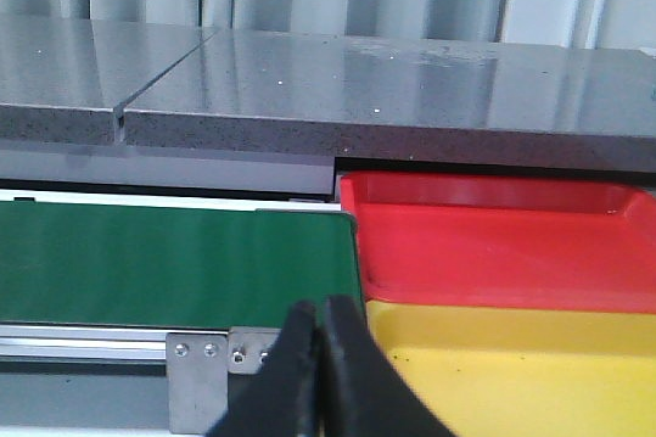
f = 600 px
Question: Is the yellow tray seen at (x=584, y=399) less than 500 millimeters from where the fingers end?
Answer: Yes.

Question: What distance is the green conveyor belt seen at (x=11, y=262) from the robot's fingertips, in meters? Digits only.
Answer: 0.327

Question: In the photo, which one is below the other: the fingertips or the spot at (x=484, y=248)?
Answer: The fingertips.

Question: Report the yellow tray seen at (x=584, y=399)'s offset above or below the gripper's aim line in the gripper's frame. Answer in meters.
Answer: down 0.192

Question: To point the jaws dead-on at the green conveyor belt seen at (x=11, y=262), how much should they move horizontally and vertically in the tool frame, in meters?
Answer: left 0.196, down 0.109

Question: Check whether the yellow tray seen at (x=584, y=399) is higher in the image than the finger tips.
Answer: No.

